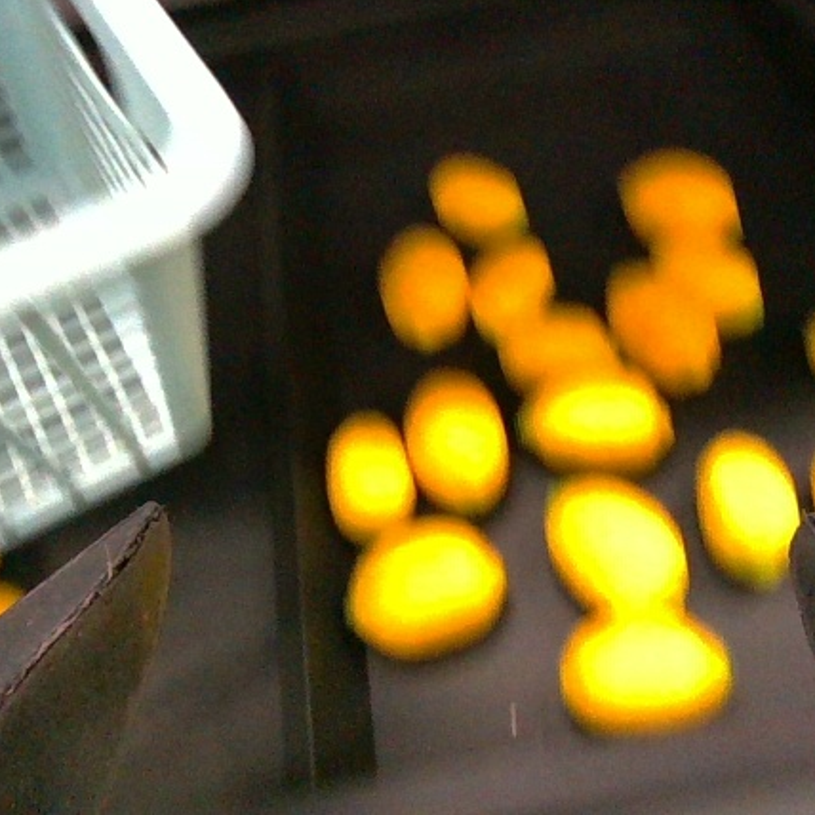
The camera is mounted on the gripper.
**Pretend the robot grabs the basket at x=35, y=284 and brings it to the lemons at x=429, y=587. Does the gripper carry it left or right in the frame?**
right

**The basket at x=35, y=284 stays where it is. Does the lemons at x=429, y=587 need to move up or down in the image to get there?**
up

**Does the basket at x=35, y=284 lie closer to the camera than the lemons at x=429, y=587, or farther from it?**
closer

